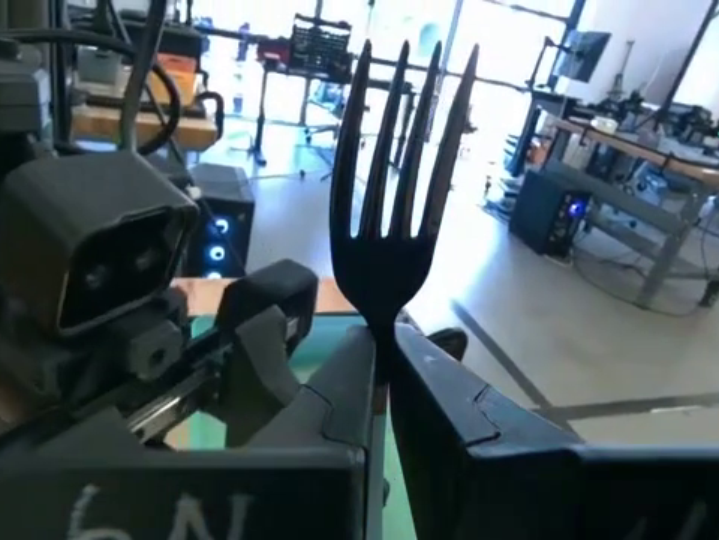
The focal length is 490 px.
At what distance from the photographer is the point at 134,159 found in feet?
0.507

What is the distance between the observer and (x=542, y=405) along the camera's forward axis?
1950 millimetres

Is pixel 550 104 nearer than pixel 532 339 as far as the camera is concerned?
No

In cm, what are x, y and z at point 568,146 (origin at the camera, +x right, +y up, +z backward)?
(157.5, 93.4, -371.8)

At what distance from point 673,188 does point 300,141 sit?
9.452 feet

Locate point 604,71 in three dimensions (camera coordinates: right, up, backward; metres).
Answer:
(1.859, 1.509, -3.732)

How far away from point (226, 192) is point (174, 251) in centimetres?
180.4

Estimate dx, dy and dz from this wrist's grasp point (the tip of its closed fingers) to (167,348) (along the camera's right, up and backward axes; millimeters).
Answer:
(-73, -10, -56)

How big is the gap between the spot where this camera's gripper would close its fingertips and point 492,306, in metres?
2.642

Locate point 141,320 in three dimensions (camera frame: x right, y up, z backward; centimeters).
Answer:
(-7.2, -1.7, -16.0)

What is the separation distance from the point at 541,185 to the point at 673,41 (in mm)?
1394

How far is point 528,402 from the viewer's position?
1.951 metres

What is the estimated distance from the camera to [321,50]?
385.1cm

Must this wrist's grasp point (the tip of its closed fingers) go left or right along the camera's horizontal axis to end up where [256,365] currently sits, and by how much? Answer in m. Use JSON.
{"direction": "left", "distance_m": 0.044}

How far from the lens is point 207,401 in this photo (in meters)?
0.190

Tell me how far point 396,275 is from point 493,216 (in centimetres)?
413.5

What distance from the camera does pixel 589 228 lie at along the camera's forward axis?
12.063 feet

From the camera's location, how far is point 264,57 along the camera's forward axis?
3.742m

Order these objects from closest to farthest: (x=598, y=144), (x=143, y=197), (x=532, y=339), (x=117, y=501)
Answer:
1. (x=117, y=501)
2. (x=143, y=197)
3. (x=532, y=339)
4. (x=598, y=144)

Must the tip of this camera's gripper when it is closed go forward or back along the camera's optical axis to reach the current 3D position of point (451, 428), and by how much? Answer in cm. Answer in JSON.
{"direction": "back", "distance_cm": 4.4}

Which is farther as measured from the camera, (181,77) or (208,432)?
(181,77)

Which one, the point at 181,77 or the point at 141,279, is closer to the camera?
the point at 141,279

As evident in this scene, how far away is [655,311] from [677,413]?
3.450 feet

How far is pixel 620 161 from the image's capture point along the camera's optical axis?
3.537 meters

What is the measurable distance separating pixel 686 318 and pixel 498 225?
4.693 ft

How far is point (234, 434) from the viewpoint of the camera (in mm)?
193

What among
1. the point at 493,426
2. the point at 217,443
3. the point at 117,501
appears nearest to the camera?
the point at 117,501
